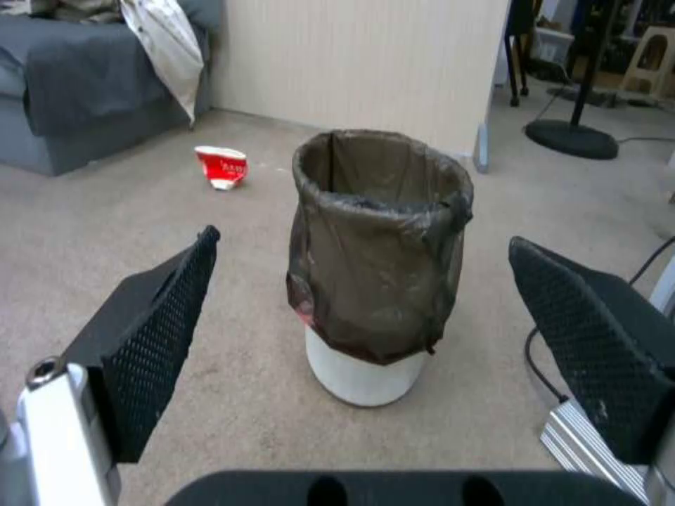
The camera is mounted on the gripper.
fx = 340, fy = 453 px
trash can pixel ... (380, 260)
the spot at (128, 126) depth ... 111.3 centimeters
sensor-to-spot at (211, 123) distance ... 139.1 centimeters
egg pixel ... Egg not found
